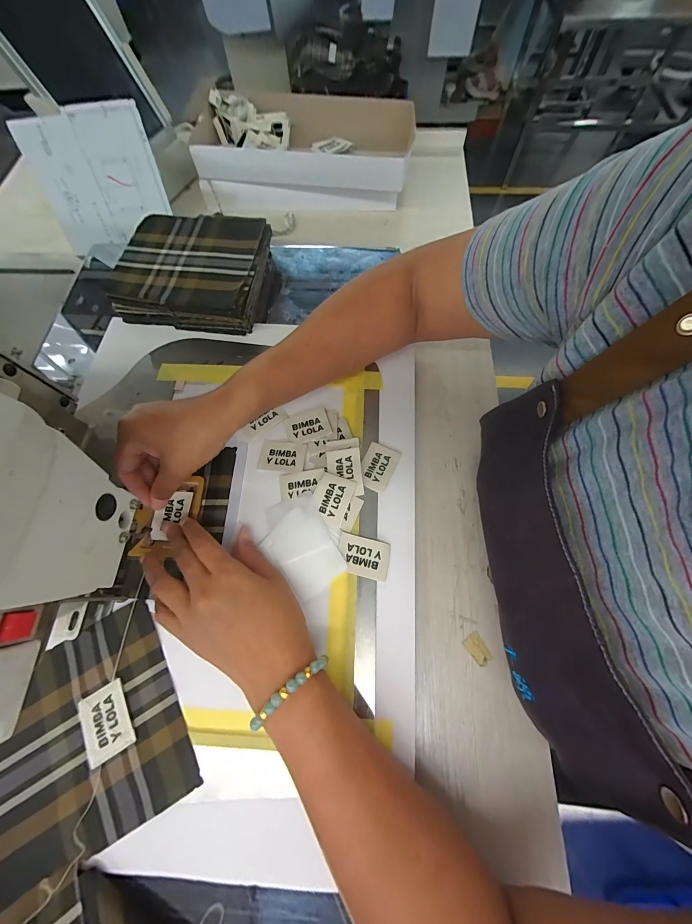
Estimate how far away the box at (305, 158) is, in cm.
48.3
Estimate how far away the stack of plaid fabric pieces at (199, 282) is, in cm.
39.4
